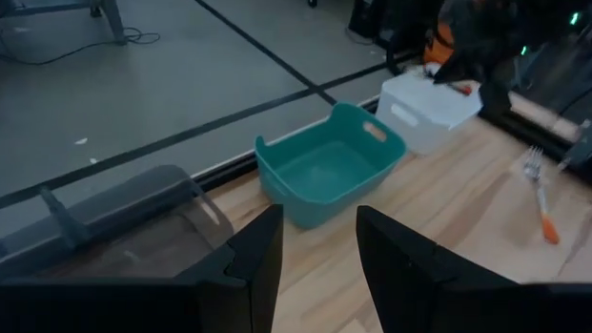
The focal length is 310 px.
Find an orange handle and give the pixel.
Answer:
[461,88]

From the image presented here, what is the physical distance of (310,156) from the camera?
512mm

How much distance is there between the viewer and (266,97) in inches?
81.64

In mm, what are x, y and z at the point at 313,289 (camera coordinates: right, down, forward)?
(20, 147, 366)

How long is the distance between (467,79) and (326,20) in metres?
3.009

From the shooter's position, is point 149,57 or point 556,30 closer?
point 556,30

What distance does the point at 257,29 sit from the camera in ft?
9.213

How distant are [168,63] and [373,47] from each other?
5.884ft

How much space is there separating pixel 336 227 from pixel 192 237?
7.56 inches

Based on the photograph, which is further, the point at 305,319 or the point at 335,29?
the point at 335,29

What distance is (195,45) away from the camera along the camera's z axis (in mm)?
2457

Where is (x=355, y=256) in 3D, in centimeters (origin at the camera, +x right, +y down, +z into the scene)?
(7.7, 11.7, 40.3)

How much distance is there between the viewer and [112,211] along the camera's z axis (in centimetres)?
36.0

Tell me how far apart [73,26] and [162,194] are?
9.137 feet

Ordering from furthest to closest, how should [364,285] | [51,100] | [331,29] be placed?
[331,29]
[51,100]
[364,285]

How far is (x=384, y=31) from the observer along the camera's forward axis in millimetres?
2848

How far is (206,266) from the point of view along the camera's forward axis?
0.206 ft

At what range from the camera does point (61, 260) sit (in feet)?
1.116
